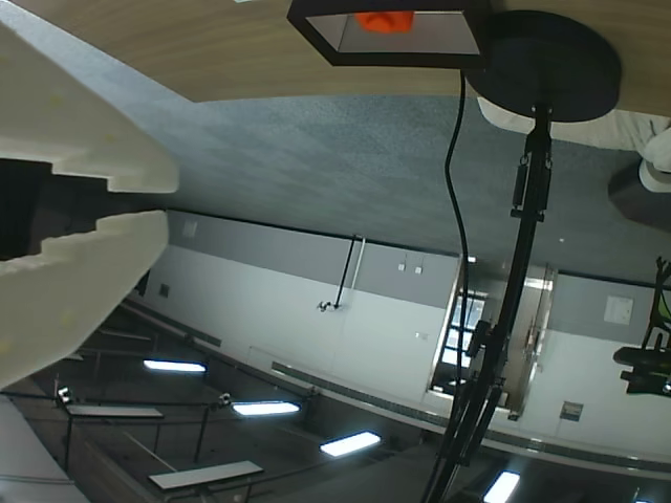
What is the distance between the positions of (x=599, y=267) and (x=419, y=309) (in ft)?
6.377

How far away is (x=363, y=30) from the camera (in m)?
0.431

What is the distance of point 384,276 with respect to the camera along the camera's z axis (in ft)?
17.079

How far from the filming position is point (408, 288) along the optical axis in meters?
5.030

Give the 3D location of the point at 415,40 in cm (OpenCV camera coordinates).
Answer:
(8.2, -18.0, 40.3)

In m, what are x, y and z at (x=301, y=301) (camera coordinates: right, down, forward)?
(-0.295, 0.769, 5.749)

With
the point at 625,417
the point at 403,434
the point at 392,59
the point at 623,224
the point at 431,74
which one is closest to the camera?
the point at 392,59

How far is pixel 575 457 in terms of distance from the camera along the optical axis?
3781 millimetres

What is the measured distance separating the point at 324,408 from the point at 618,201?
4.344 meters

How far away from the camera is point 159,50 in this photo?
2.089 ft

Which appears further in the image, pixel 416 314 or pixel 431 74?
pixel 416 314

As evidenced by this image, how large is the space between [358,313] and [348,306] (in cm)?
14.6

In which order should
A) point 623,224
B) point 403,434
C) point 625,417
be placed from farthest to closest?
point 403,434
point 625,417
point 623,224

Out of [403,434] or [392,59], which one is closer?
[392,59]

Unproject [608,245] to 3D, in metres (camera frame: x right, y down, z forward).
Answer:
(2.100, 0.061, 3.055)

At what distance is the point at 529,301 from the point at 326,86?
433.9 centimetres

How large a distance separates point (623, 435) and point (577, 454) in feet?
1.706

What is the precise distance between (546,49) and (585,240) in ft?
10.878

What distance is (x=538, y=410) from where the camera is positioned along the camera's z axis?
4.145m

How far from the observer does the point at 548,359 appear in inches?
164.12

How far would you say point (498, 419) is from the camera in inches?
172.86

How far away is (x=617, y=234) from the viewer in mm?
2755

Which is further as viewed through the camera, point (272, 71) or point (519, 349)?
point (519, 349)
